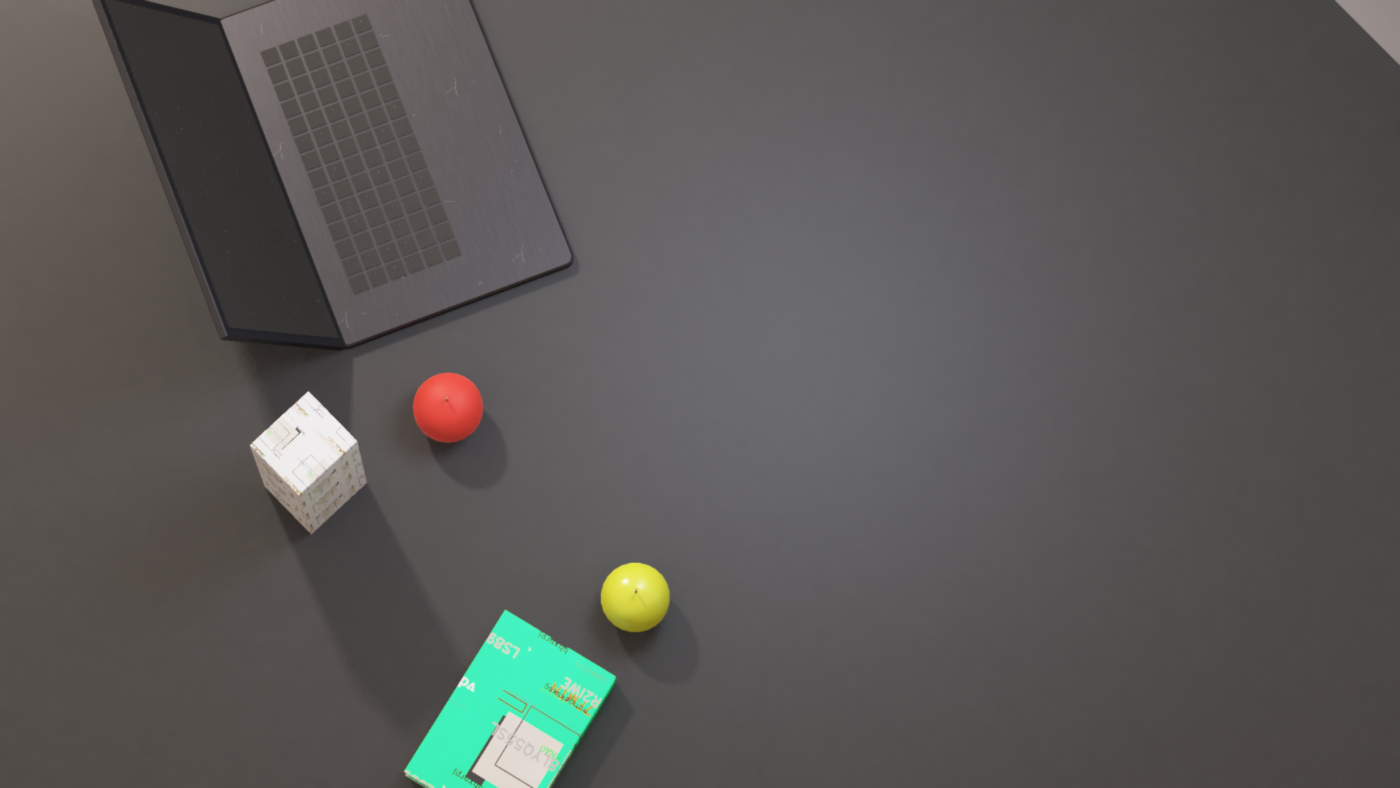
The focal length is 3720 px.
Input: Range to the laptop at <336, 162>?
A: 3.63 metres B: 1.07 metres C: 2.42 metres D: 1.61 metres
Output: A: 3.63 metres
Input: Camera-to-box at <309, 462> range?
A: 0.73 metres B: 3.38 metres C: 1.58 metres D: 0.34 metres
Output: B: 3.38 metres
Input: Camera-to-point <979, 616> range?
A: 3.56 metres B: 6.84 metres
Output: A: 3.56 metres
Input: At what distance from the camera does point <552, 769> appear?
A: 11.74 metres B: 6.39 metres C: 3.48 metres D: 1.90 metres
Output: C: 3.48 metres
Input: So how far away from us is point <473, 509> in this picture?
A: 5.25 metres B: 3.56 metres
Output: B: 3.56 metres
Input: Let me know the depth of point <333, 320>.
A: 1.89 metres B: 3.58 metres C: 0.53 metres D: 1.00 metres
Output: B: 3.58 metres
Input: What's the distance to point <1227, 565> from the camera position?
A: 0.82 metres B: 0.39 metres C: 1.71 metres D: 3.58 metres
Output: D: 3.58 metres
Input: What distance separates the laptop at <336, 162> from the box at <309, 462>?
A: 0.88 metres B: 0.58 metres C: 0.38 metres
Output: C: 0.38 metres
